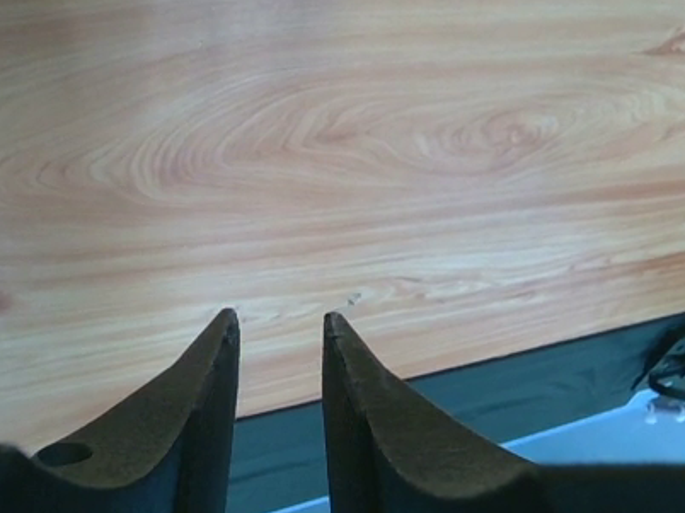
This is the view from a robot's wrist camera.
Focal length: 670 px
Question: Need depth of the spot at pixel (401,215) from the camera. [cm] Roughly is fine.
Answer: 27 cm.

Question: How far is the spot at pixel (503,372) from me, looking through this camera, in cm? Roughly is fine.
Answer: Close to 42 cm.

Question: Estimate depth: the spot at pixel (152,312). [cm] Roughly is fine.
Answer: Somewhere near 25 cm.

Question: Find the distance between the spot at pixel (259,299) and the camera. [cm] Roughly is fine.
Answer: Somewhere near 27 cm.

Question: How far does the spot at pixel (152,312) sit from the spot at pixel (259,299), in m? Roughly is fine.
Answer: Looks like 0.04 m.

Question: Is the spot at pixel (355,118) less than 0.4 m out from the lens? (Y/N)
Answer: Y

